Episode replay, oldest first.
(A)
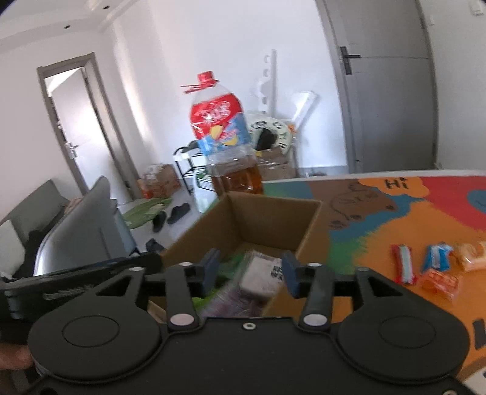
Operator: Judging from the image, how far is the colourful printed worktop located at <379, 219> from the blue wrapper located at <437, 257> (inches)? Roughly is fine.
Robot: about 6 inches
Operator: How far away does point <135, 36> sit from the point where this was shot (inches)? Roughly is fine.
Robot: about 68 inches
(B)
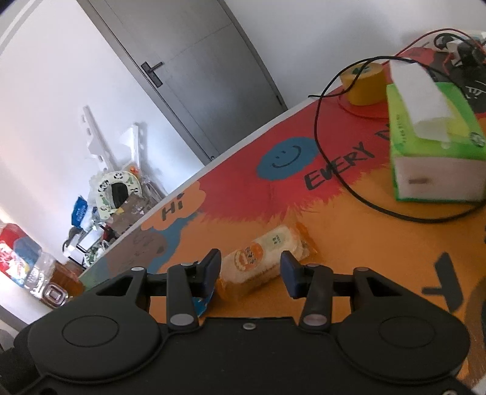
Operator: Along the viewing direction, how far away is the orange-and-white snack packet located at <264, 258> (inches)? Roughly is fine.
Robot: about 8 inches
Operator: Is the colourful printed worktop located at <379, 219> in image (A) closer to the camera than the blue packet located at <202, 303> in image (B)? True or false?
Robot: false
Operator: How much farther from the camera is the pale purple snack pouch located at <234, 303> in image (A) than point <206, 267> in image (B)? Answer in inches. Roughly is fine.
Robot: 6 inches
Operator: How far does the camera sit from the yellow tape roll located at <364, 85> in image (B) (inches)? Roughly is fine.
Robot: about 11 inches
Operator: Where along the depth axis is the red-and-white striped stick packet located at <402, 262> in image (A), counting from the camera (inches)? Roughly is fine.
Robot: about 9 inches
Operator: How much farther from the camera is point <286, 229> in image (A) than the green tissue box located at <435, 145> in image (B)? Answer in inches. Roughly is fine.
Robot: 8 inches
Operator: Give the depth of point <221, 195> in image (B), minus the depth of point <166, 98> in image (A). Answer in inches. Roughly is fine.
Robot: -68 inches
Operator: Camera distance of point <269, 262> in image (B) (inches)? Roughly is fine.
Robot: about 7 inches
